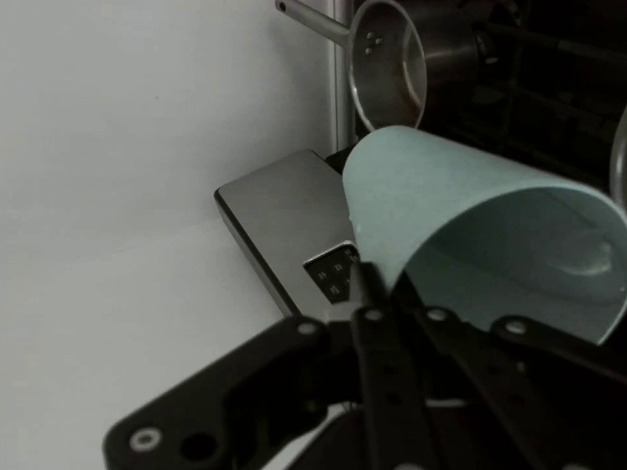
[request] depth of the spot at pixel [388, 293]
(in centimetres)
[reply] 14.3 cm
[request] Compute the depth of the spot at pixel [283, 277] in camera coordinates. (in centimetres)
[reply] 58.1 cm
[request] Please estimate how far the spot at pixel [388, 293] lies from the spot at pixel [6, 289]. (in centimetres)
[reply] 82.9 cm
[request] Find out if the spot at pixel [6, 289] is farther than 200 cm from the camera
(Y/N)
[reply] N
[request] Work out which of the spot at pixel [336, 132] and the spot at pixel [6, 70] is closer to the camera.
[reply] the spot at pixel [6, 70]
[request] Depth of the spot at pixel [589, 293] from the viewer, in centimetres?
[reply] 17.8 cm
